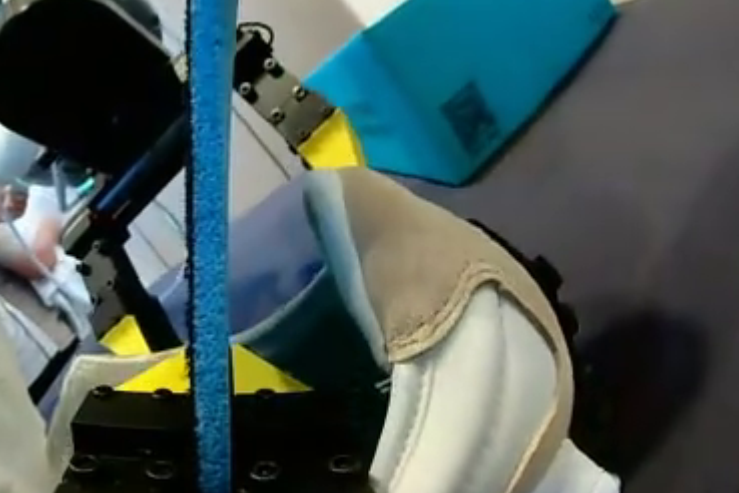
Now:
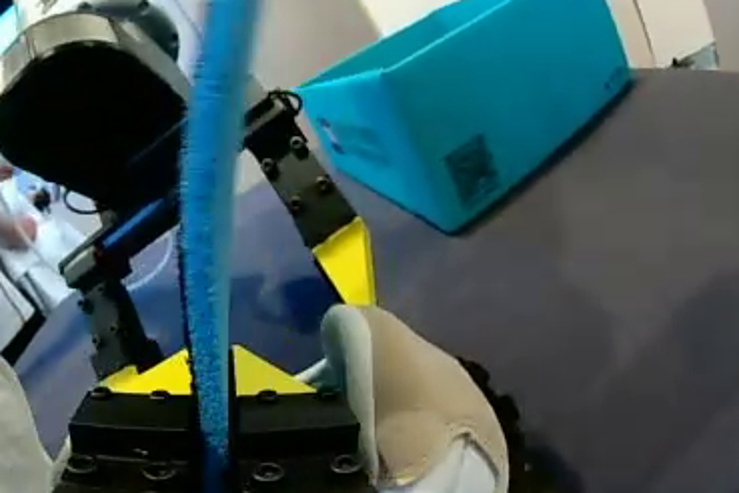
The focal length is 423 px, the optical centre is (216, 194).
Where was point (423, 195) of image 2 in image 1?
[426, 154]
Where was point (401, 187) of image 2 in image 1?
[403, 153]
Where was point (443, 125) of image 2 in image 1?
[432, 74]
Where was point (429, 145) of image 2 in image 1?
[422, 96]
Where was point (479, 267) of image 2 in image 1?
[494, 205]
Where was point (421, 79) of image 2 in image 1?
[402, 32]
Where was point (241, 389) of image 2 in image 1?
on the gripper
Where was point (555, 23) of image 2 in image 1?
out of view
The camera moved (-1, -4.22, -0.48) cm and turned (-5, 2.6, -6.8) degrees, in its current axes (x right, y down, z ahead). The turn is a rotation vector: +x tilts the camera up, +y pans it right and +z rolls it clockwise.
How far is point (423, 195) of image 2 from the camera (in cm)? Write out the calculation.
Match in image 1: (426, 154)
Lens distortion: too large to triangulate
Estimated depth ≈ 32.1 cm
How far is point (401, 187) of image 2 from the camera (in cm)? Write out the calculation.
Match in image 1: (403, 153)
Lens distortion: too large to triangulate
Estimated depth ≈ 36.5 cm
